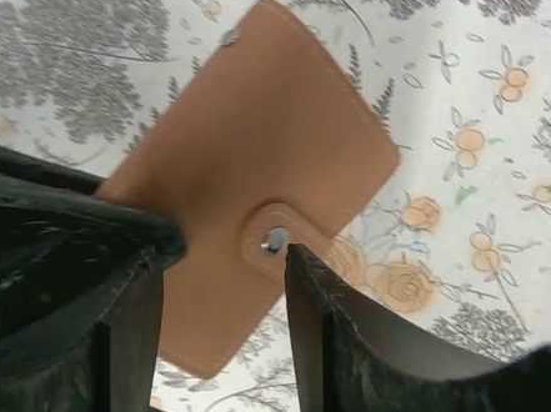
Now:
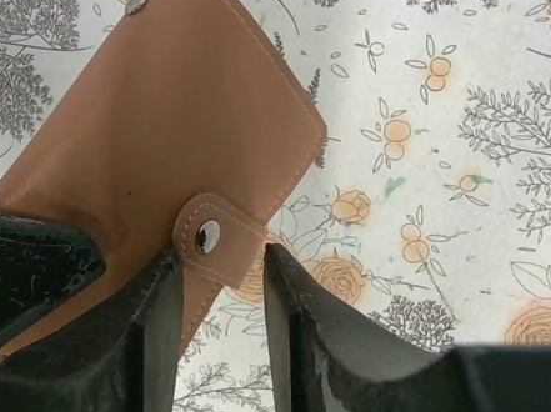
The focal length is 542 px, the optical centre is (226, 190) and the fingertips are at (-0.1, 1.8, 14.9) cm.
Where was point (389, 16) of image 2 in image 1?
[464, 28]
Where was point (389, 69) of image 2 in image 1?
[463, 79]
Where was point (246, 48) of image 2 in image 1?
[323, 79]
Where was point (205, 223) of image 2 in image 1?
[273, 229]
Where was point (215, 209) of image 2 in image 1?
[284, 217]
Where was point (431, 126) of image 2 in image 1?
[505, 136]
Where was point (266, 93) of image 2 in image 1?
[339, 117]
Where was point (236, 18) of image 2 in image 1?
[315, 53]
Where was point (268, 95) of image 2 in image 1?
[340, 119]
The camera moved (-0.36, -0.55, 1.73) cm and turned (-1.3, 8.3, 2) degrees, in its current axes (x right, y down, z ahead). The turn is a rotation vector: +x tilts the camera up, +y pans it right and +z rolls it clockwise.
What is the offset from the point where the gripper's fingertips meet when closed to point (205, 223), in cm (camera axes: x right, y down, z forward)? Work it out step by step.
Same point in image 1: (273, 229)
Lens distortion: small
Without the rotation = (273, 229) rotated by (1.3, -8.3, -2) degrees = (195, 216)
Parallax in x = 195 − 205 = -10 px
Pixels from centre = 195 − 226 = -31 px
Depth = (focal length × move right − pixels from centre × move ahead) / parallax = (542 × (-0.36) − (-31) × 1.73) / (-10) = (-195.12 − (-53.63)) / (-10) = -141.49 / (-10) = 14.1 cm
Right of the camera = (x − centre x) × depth / focal length = (205 − 226) × 14.1 / 542 = -0.5 cm
Down from the camera = (y − centre y) × depth / focal length = (223 − 190) × 14.1 / 542 = 0.9 cm
From the fingertips = (right, down, depth) − fingertips = (-0.5, 0.9, 14.1) − (-0.1, 1.8, 14.9) = (-0.4, -0.9, -0.8) cm
Between the fingers? maybe
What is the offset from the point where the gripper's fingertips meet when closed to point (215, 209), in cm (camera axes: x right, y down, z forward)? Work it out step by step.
Same point in image 1: (284, 217)
Lens distortion: small
Without the rotation = (284, 217) rotated by (1.3, -8.3, -2) degrees = (206, 204)
Parallax in x = 206 − 215 = -9 px, too small to triangulate
Depth by eye ≈ 14.4 cm
Right of the camera = (x − centre x) × depth / focal length = (215 − 226) × 14.4 / 542 = -0.3 cm
Down from the camera = (y − centre y) × depth / focal length = (209 − 190) × 14.4 / 542 = 0.5 cm
From the fingertips = (right, down, depth) − fingertips = (-0.3, 0.5, 14.4) − (-0.1, 1.8, 14.9) = (-0.2, -1.3, -0.5) cm
Between the fingers? maybe
